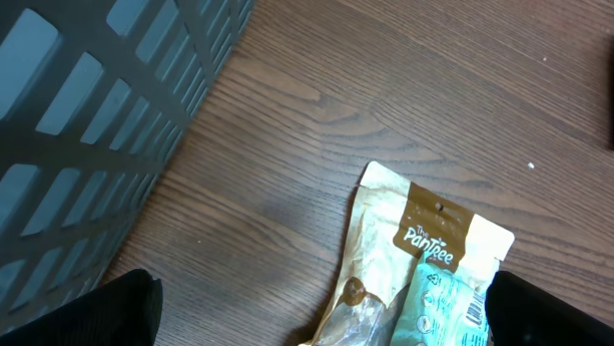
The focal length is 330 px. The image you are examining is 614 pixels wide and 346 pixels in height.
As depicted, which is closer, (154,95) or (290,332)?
(154,95)

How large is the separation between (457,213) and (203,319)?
0.806 ft

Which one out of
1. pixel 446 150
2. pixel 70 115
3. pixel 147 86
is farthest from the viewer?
pixel 446 150

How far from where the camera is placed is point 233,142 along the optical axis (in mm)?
289

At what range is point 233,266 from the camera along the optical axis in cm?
28.2

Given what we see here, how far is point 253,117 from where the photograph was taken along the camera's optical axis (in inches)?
11.51

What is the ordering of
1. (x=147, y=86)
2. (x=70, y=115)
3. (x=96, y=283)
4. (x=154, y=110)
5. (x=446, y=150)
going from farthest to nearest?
(x=446, y=150) → (x=96, y=283) → (x=154, y=110) → (x=147, y=86) → (x=70, y=115)

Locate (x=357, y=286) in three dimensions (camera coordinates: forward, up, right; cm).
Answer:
(26.1, -9.1, 4.0)

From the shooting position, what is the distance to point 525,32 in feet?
1.065

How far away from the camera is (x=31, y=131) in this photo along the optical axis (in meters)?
0.103

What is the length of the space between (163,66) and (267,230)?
0.163m

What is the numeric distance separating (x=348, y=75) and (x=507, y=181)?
0.186m

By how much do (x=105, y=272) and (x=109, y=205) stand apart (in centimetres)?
10.8

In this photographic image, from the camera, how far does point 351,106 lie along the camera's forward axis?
0.990 ft

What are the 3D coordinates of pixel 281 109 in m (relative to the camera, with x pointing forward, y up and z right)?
(0.295, 0.057, -0.023)

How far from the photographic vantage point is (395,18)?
0.312m

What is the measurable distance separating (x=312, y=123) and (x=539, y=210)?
0.784 feet

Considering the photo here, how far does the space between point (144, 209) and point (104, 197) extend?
3.75 inches

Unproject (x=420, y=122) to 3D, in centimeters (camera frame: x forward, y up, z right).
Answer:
(30.7, 4.8, 10.8)

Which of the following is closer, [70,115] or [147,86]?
[70,115]

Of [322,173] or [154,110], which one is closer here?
[154,110]

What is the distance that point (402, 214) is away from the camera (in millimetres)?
280

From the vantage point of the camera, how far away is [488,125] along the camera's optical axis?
31.3 cm
